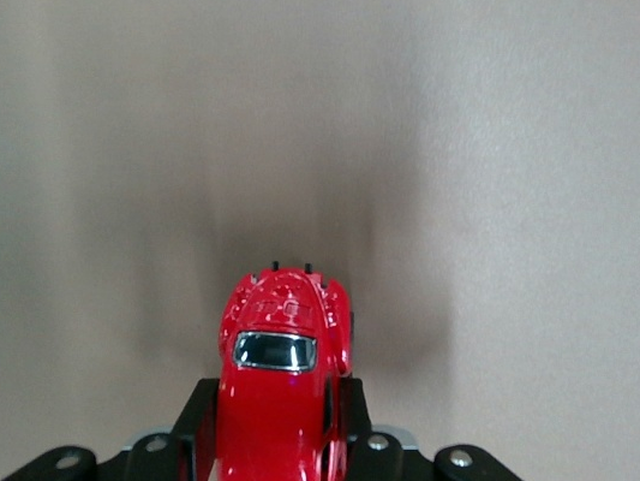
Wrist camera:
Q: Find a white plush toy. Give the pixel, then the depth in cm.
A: This image doesn't seem to have a white plush toy in it.
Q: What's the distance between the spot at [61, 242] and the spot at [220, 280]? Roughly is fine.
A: 7 centimeters.
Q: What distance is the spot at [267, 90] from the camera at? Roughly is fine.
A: 16 centimeters.
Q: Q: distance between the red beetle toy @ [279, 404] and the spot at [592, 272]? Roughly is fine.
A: 11 centimeters.
